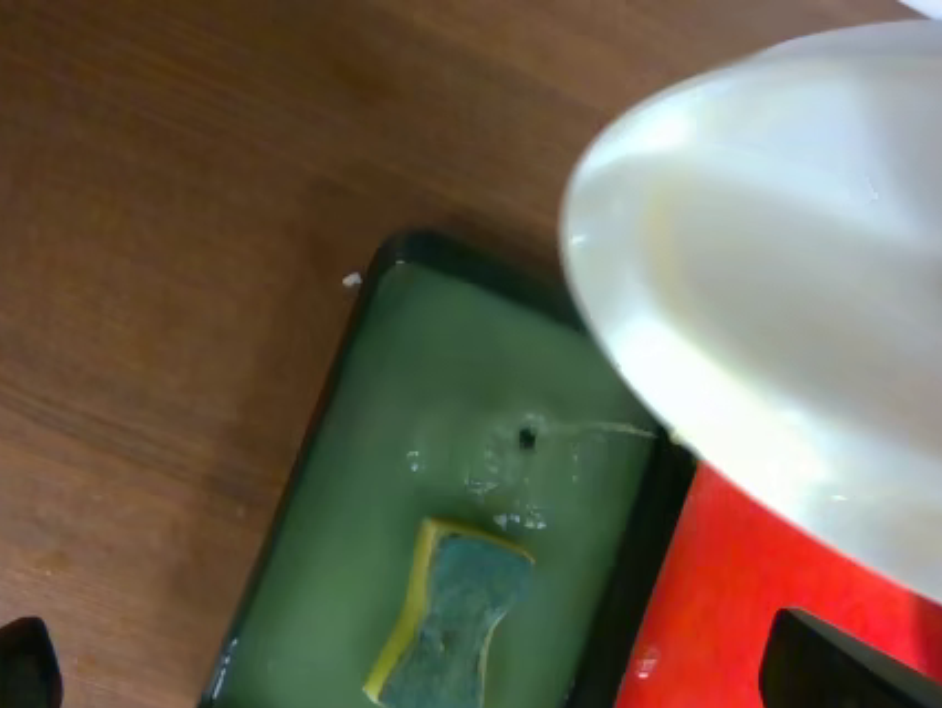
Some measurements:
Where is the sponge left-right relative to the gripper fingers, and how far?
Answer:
The lateral offset of the sponge from the gripper fingertips is 26 millimeters right.
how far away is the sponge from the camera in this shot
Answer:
The camera is separated from the sponge by 345 millimeters.
